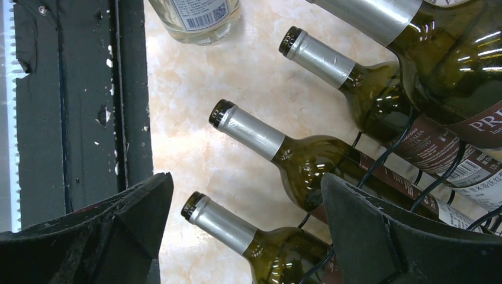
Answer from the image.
- If the green bottle at <368, 85> stays put and the wine bottle at <283, 251> is nudged sideways toward it, is the wine bottle at <283, 251> nudged right or left?
= right
- If the arms must not cross, with one working from the image's left and the other from its right, which object goes to the left arm, the green bottle at <368, 85> or the wine bottle at <283, 251>?
= the wine bottle
